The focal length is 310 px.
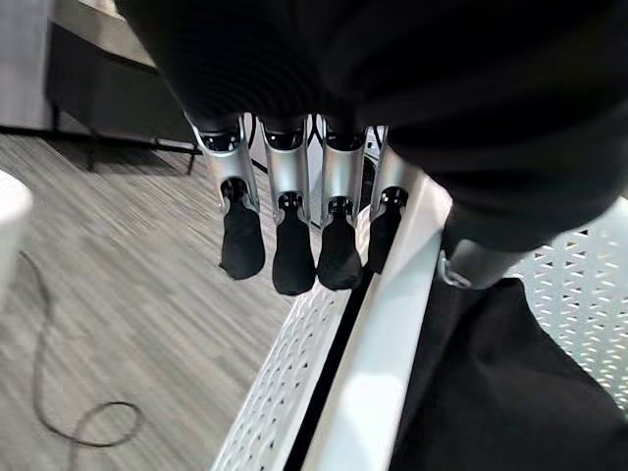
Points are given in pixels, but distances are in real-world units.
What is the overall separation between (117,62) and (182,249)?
0.894 meters

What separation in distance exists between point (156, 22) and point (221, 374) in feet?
3.180

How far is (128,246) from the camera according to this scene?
1.194m

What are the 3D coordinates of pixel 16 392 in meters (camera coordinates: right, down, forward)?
(-0.668, 0.308, 0.661)

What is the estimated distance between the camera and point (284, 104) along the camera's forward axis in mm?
84

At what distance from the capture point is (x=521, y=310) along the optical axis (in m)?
0.203

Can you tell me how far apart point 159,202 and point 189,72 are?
1695mm

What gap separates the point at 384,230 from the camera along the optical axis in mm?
116

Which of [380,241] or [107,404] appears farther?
[107,404]

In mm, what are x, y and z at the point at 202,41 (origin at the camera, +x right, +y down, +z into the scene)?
(-26, -46, 68)

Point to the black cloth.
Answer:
(509,392)

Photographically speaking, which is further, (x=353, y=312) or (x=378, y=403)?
(x=353, y=312)

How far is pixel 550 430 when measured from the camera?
163mm

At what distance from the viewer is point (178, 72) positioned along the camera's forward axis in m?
0.076

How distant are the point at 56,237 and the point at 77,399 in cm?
65.1

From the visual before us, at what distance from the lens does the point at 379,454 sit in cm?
10.0

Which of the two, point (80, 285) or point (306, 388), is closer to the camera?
point (306, 388)

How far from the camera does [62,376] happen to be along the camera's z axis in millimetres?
731
